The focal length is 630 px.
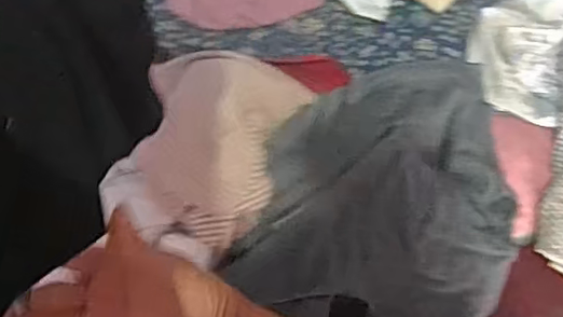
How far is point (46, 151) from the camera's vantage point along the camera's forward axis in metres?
0.23

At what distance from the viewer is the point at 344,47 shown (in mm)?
725

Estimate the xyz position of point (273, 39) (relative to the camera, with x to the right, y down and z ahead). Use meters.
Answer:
(-0.009, -0.141, 0.732)

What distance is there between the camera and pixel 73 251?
25.8cm

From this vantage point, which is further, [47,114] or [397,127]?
[397,127]

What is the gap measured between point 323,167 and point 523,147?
229 mm

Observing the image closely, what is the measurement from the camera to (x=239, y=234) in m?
0.61

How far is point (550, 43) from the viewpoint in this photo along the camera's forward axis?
0.68 metres

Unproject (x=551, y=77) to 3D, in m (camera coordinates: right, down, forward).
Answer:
(0.304, -0.091, 0.681)

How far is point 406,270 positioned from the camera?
1.961 ft

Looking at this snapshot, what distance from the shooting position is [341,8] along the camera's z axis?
73.6 cm

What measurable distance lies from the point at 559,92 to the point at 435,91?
158mm

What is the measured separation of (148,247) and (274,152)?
23.2 cm

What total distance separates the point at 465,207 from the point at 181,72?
1.023ft

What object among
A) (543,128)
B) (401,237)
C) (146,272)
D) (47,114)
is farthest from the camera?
(543,128)

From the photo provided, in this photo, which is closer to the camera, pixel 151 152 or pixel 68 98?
pixel 68 98

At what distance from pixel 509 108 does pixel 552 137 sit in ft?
0.18

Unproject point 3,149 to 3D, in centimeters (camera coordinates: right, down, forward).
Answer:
(-9.6, -0.4, 22.4)

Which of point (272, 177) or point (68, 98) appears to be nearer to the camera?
point (68, 98)

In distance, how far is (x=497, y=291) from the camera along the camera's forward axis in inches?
23.80

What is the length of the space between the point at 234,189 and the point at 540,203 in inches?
12.23

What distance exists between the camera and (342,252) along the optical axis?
1.973 feet

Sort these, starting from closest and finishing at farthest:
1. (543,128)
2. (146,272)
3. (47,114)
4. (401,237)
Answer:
(47,114) → (146,272) → (401,237) → (543,128)
